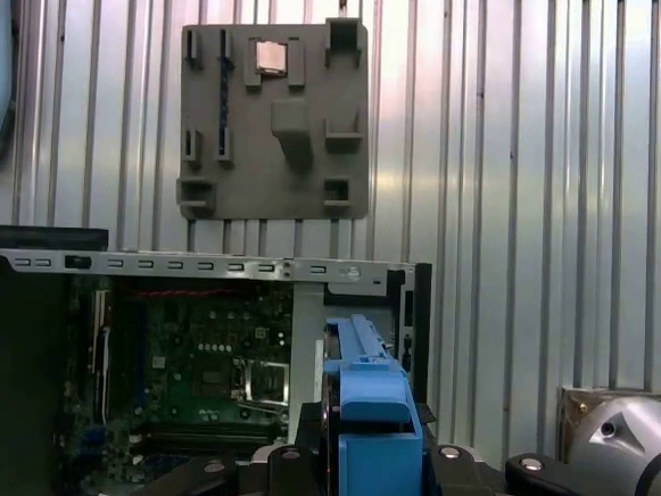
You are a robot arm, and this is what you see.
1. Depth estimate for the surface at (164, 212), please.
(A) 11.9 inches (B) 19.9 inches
(B)
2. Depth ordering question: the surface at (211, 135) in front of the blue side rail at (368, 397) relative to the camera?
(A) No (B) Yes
(A)
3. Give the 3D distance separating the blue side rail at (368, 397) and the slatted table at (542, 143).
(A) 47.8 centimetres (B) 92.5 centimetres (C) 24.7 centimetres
(A)
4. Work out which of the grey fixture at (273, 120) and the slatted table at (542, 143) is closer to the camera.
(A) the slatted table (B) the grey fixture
(B)
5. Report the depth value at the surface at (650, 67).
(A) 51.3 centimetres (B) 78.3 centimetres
(A)
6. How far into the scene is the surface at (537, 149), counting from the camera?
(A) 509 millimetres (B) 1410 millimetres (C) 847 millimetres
(A)
